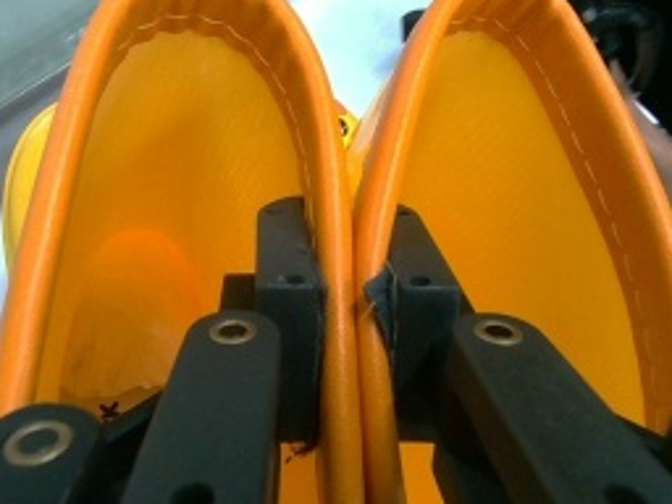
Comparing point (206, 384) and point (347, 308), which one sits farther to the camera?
point (347, 308)

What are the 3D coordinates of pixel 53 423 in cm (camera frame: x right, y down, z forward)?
(-3.1, 1.9, 6.0)

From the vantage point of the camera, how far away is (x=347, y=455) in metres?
0.08

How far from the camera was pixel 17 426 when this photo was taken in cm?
5.9

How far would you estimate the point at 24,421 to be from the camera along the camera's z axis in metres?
0.06

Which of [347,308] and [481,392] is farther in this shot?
[347,308]

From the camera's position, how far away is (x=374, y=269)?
94mm

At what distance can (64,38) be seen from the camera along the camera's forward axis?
342 millimetres

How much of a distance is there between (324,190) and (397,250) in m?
0.02

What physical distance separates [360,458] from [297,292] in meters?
0.03

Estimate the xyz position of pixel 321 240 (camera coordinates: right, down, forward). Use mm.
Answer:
(-3, -2, 98)

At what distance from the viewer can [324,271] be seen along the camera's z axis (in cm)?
9.4

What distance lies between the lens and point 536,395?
66 millimetres

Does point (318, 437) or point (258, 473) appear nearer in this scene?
point (258, 473)

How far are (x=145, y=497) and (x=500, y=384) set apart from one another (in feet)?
0.14

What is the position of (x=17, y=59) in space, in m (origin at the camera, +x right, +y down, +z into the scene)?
(-0.191, -0.115, 0.326)

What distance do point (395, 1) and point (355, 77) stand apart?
0.302 ft

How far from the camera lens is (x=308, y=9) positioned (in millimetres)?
434

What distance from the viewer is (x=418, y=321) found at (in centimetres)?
8.6
